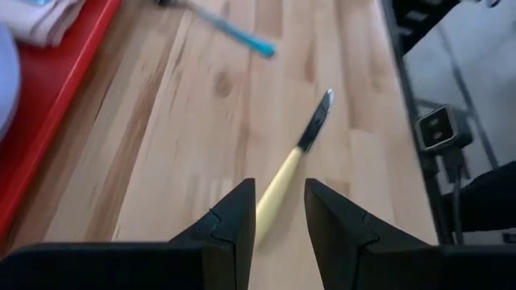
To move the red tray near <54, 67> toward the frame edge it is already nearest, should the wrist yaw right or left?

Right.

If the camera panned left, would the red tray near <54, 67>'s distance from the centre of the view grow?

No.

